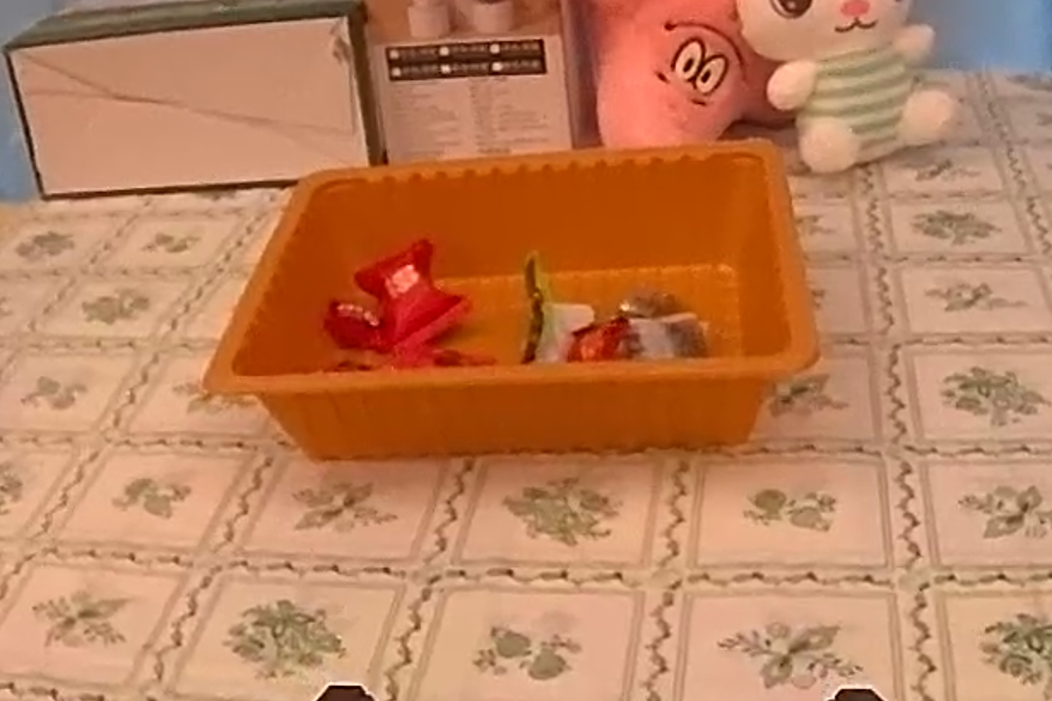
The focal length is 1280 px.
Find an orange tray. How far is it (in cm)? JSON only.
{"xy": [691, 219], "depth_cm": 70.1}
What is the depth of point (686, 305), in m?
0.69
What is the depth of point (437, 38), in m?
0.82
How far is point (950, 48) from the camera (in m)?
0.97
